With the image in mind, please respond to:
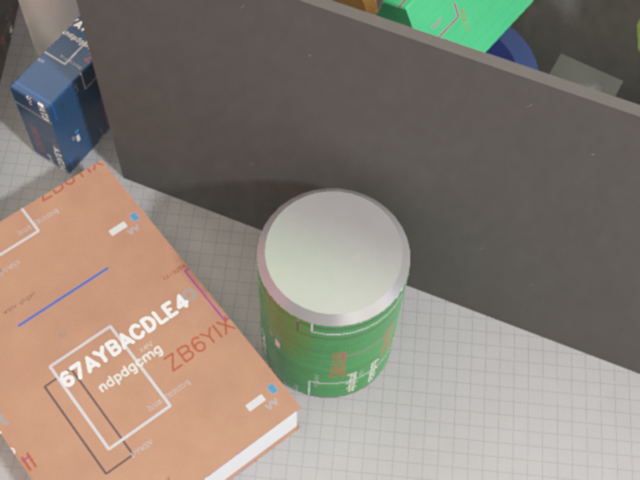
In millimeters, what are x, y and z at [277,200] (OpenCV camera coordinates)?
(-24, -22, 608)

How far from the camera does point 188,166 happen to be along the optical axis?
0.62 metres

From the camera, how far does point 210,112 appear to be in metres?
0.56

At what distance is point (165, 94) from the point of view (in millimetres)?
558

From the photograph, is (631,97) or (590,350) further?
(631,97)

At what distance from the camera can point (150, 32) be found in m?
0.51

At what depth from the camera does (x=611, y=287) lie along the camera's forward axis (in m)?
0.55

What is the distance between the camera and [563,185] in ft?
1.60

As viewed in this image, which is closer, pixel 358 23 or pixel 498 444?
pixel 358 23

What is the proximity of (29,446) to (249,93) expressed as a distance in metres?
0.21

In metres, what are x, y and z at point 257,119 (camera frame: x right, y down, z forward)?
(-0.031, -0.060, 0.543)

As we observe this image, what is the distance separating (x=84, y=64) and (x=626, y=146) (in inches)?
12.41

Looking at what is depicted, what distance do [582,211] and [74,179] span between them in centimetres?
29.0

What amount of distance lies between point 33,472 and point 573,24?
0.44m

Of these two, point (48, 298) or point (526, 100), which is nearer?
point (526, 100)

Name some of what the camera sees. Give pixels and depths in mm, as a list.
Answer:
- can (330,290): 510 mm

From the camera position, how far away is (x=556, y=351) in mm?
617

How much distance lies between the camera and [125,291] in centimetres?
59.0
